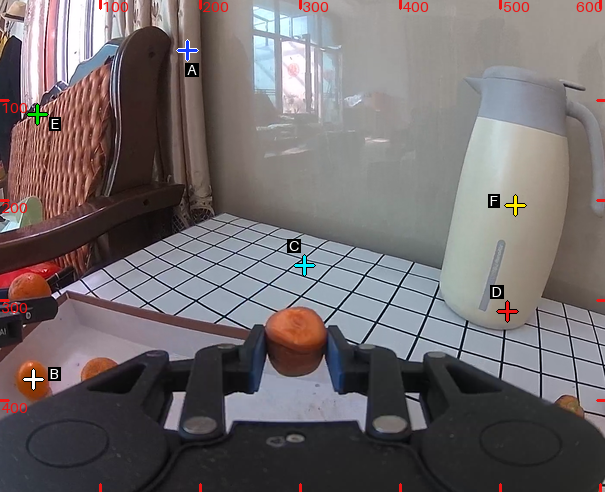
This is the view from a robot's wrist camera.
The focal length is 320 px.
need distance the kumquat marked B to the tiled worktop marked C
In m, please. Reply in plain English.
The distance from the kumquat marked B to the tiled worktop marked C is 0.357 m.
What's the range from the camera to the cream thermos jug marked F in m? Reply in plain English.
The range from the camera to the cream thermos jug marked F is 0.254 m.
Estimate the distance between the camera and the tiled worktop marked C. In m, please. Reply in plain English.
The distance from the camera to the tiled worktop marked C comes out to 0.441 m.
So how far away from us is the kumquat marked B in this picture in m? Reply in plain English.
The kumquat marked B has a depth from the camera of 0.190 m.
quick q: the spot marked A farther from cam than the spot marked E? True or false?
False.
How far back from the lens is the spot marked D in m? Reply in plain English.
The distance from the camera to the spot marked D is 0.288 m.
